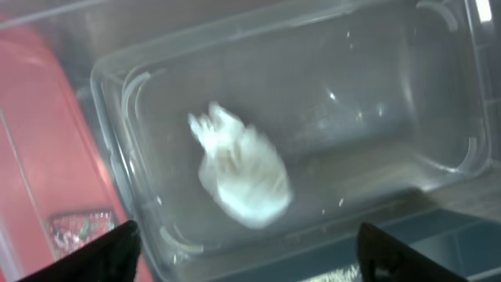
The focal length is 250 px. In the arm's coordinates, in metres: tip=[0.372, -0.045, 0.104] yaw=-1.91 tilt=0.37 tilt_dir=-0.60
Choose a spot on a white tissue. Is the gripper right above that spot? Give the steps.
White tissue: pixel (243, 172)
Going straight down, the gripper lands at: (235, 175)
Error right in the image: about 0.006 m
Error up in the image: about 0.002 m
Image right, in the arm's axes = (cos(yaw), sin(yaw)) = (cos(-1.91), sin(-1.91)) = (-0.333, -0.943)
Image up, in the arm's axes = (-sin(yaw), cos(yaw)) = (0.943, -0.333)
Move = error right * image right + error up * image up = 0.006 * (-0.333, -0.943) + 0.002 * (0.943, -0.333) = (0.000, -0.006) m
New position = tip + move = (0.372, -0.045) + (0.000, -0.006) = (0.372, -0.051) m
Distance to move = sqrt(0.000^2 + (-0.006)^2) = 0.006 m
Lined up (within 0.02 m)? 0.006 < 0.02, so yes
